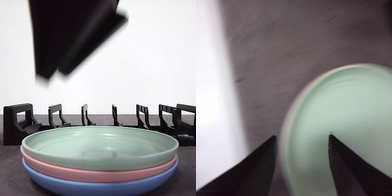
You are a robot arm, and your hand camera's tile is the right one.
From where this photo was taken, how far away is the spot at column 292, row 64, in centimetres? 24.7 cm
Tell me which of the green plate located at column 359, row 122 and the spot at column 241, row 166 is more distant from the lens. the green plate located at column 359, row 122
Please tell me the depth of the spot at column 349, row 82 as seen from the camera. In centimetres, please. 24.7 cm
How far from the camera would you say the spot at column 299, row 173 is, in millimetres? 230 mm
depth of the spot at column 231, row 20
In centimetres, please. 23.9 cm
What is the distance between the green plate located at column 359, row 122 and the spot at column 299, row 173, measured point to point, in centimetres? 10.5 cm
